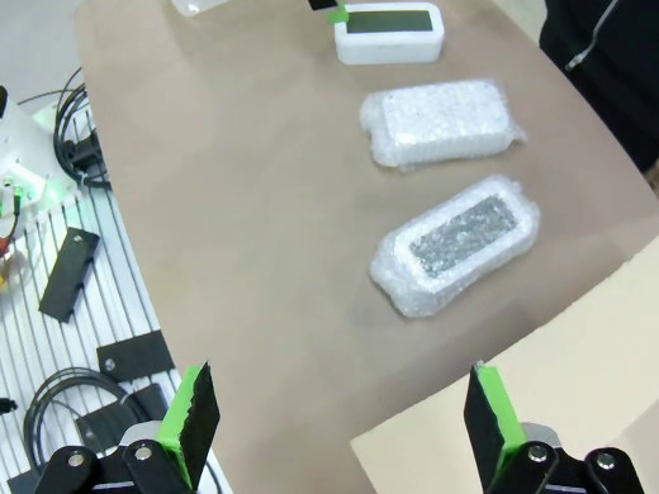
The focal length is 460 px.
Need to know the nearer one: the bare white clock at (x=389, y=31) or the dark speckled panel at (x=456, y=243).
The dark speckled panel.
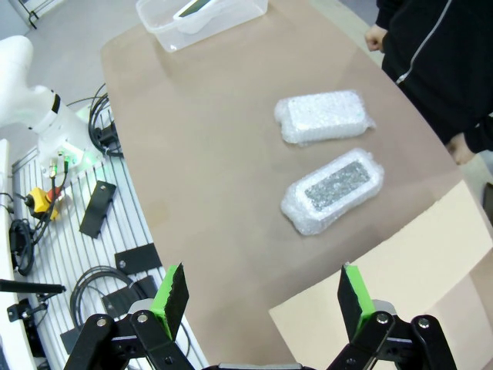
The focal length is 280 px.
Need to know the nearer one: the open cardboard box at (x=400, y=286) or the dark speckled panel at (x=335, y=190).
The open cardboard box.
